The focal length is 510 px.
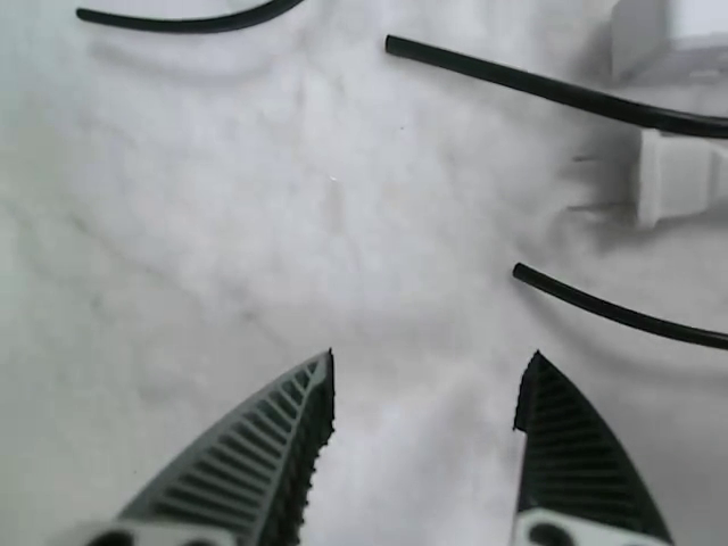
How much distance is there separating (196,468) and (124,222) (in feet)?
0.328

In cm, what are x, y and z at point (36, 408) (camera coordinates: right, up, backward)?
(-11.2, -4.6, -17.5)

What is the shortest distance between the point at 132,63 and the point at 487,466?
0.527ft

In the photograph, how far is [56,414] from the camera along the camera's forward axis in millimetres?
174

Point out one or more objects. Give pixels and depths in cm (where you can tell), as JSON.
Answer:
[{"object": "black cable", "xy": [535, 82]}, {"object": "white block", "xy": [672, 33], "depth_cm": 10.8}]

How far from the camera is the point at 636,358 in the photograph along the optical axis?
0.470 ft

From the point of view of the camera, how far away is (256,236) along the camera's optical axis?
0.156 metres

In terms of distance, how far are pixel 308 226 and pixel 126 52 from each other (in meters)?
0.076

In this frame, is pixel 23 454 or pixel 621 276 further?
pixel 23 454

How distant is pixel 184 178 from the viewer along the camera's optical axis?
0.515 feet

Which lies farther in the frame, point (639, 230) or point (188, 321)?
point (188, 321)

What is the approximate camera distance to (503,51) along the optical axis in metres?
0.138

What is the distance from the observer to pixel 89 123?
0.159 m

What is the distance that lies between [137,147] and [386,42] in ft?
0.267

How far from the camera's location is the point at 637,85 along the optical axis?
13.4 cm

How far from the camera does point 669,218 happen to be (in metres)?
0.138

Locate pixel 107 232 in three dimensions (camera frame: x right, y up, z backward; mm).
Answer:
(-82, 13, -163)

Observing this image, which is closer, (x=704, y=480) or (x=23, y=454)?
(x=704, y=480)
